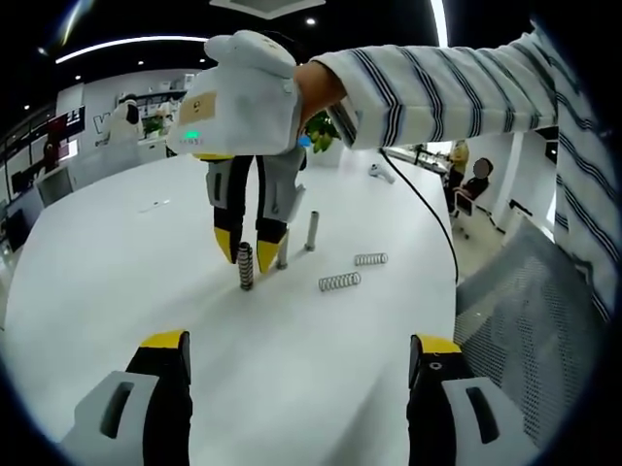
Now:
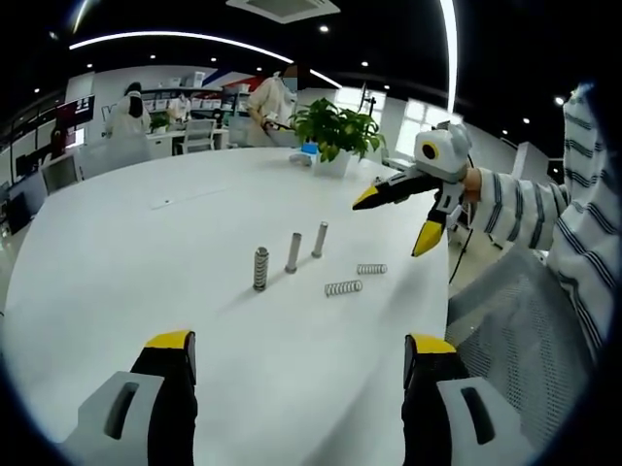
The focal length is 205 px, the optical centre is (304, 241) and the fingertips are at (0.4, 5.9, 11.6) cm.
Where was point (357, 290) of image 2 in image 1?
[355, 283]
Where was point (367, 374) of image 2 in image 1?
[377, 373]
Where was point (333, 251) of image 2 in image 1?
[327, 243]
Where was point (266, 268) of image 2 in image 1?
[251, 265]
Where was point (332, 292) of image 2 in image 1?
[327, 287]
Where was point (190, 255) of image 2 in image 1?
[177, 256]
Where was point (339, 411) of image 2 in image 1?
[351, 410]
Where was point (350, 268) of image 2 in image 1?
[346, 260]
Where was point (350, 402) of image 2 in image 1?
[361, 401]
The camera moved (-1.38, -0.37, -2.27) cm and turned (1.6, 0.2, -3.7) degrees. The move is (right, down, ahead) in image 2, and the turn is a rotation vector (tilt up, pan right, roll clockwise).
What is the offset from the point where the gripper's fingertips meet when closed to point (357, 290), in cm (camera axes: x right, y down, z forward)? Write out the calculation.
Same point in image 1: (355, 283)
Lens distortion: small
With the camera's turn undone = (355, 283) rotated by (-1.6, -0.2, 3.7) degrees = (352, 292)
Parallax in x = 352 − 357 = -5 px, too small to triangulate
Depth by eye ≈ 27.4 cm
Right of the camera ≈ 7.3 cm
Down from the camera ≈ 6.9 cm
From the fingertips = (right, down, depth) − fingertips = (7.3, 6.9, 27.4) − (0.4, 5.9, 11.6) = (6.9, 1.0, 15.8) cm
If I closed now, would that point be between the fingertips? no
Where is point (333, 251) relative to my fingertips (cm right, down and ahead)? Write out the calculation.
Same point in image 1: (327, 243)
Lens distortion: small
With the camera's turn undone = (327, 243) rotated by (-1.6, -0.2, 3.7) degrees = (326, 250)
Parallax in x = 326 − 333 = -7 px, too small to triangulate
Depth by eye ≈ 34.9 cm
Right of the camera = (x − centre x) × depth / focal length = (333 − 304) × 34.9 / 205 = 4.9 cm
Down from the camera = (y − centre y) × depth / focal length = (251 − 241) × 34.9 / 205 = 1.7 cm
From the fingertips = (right, down, depth) − fingertips = (4.9, 1.7, 34.9) − (0.4, 5.9, 11.6) = (4.5, -4.2, 23.3) cm
If I closed now, would that point be between the fingertips? no
